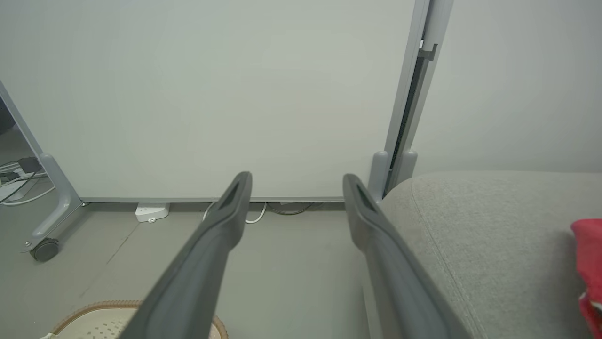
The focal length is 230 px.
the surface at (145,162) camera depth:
24.9 in
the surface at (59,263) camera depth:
23.4 in
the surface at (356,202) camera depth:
3.4 in
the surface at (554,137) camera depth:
23.0 in
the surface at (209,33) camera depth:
18.2 in
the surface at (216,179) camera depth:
26.2 in
